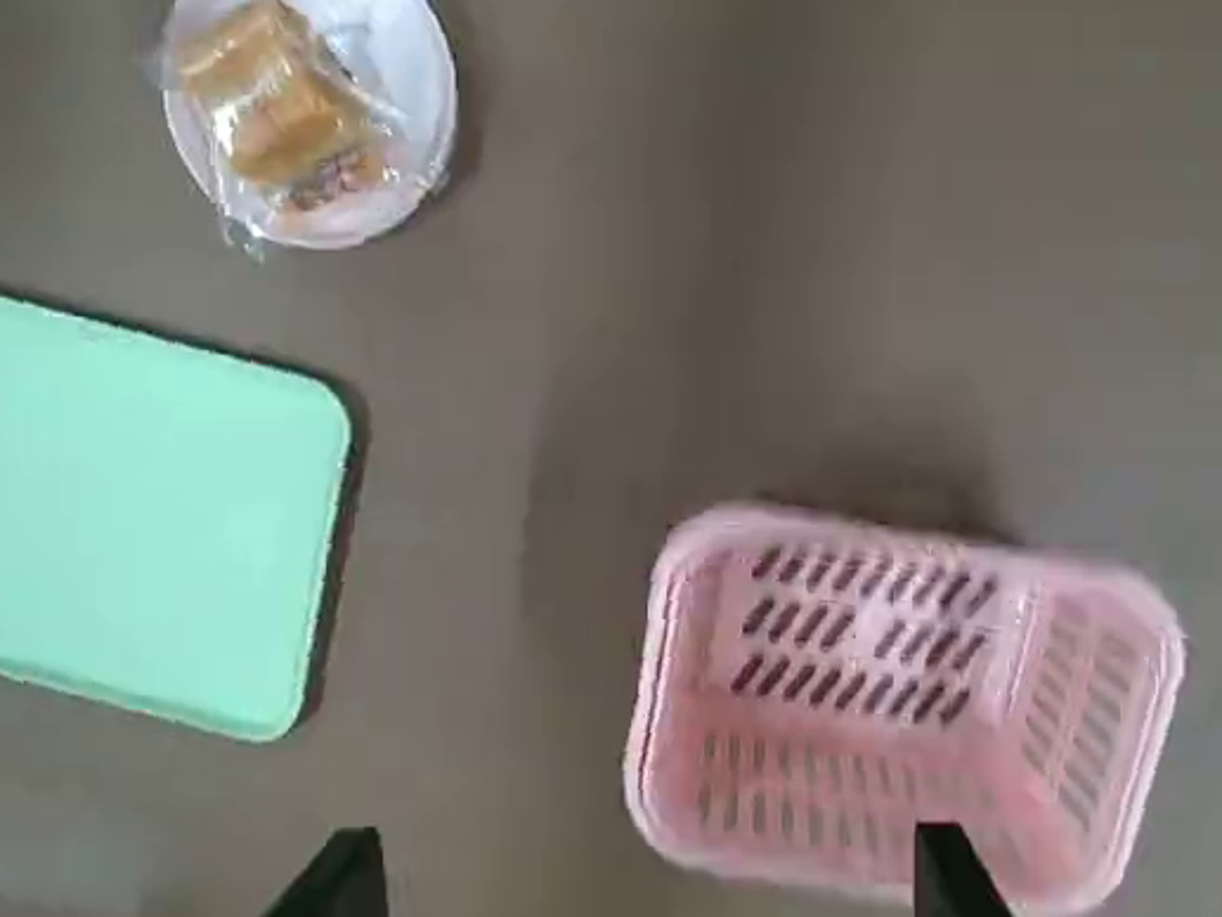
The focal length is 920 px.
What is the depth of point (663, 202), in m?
0.58
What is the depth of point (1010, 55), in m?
0.55
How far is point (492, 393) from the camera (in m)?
0.61
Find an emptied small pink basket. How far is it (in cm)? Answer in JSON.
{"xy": [854, 681], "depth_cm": 63.0}
